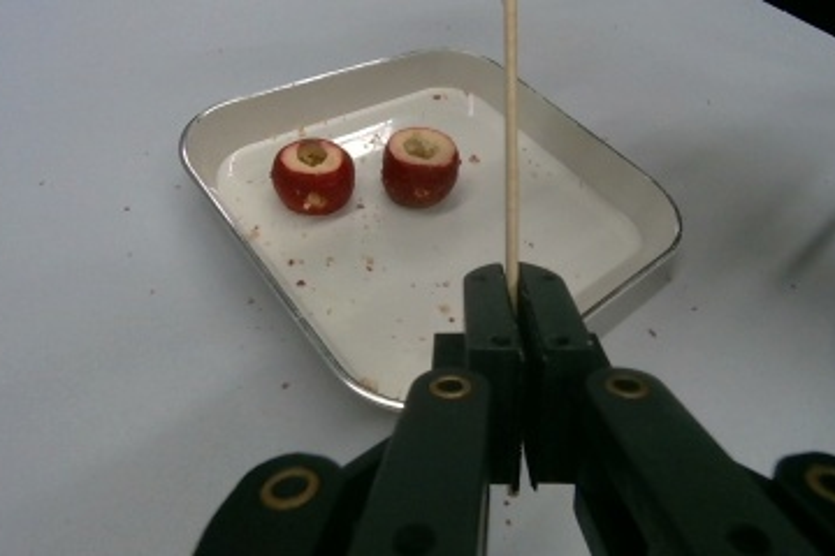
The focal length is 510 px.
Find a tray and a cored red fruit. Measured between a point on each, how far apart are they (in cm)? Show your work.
Tray: at (362, 267), depth ≈ 17.5 cm
Cored red fruit: at (311, 163), depth ≈ 18.5 cm
Difference in the image plane ≈ 4.4 cm
Depth difference = 18.5 − 17.5 = 1.0 cm
Total distance = √(difference in the image plane² + depth difference²) = √(4.4² + 1.0²) = 4.5 cm
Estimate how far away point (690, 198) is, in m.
0.236
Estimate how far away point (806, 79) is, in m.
0.338
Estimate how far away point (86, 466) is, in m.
0.126
